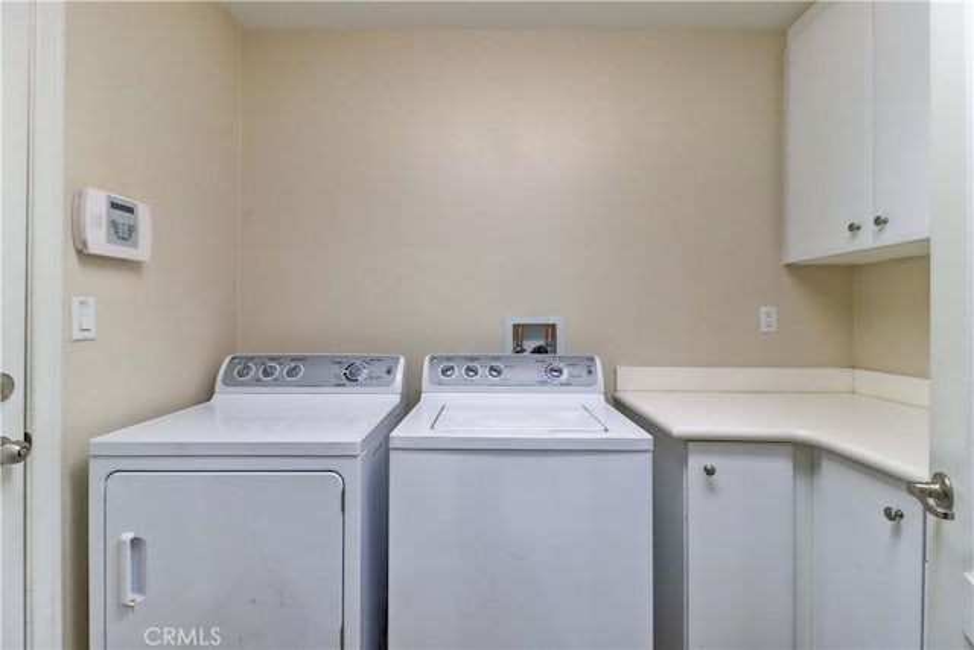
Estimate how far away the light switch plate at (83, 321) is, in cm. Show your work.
Edges: (83, 296), (83, 340)
Physical span ≈ 11.4 cm
Apparent span = 340 − 296 = 44 px
Focal length ≈ 490 px
Distance = focal length × physical span ÷ apparent span = 490 × 11.4 ÷ 44 = 127.0 cm
